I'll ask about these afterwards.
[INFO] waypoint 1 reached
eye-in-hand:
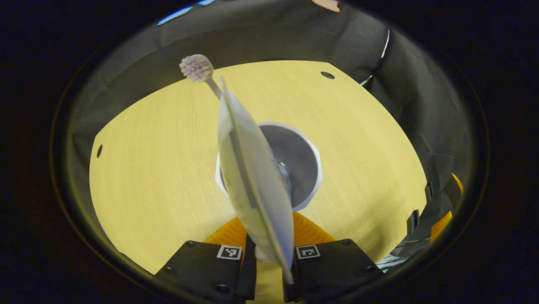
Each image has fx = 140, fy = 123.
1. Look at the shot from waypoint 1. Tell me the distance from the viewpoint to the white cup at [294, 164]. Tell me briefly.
5.8 inches.
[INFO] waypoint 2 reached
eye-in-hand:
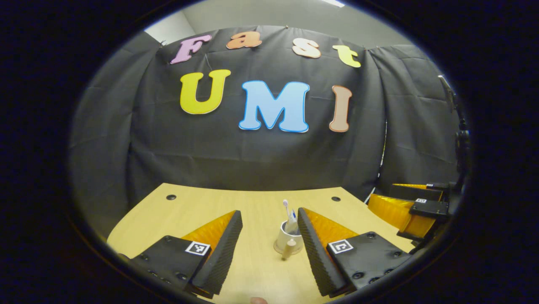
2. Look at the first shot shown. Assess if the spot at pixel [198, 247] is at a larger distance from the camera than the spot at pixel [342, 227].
no
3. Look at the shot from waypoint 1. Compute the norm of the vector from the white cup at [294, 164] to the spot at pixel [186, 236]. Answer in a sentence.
It comes to 9.0 inches.
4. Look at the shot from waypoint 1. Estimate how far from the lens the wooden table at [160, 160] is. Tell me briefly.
Roughly 8.3 inches.
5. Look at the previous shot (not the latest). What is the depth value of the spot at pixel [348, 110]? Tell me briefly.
Close to 12.1 inches.
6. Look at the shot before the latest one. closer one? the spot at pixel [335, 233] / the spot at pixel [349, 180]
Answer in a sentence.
The closer one is the spot at pixel [335, 233].
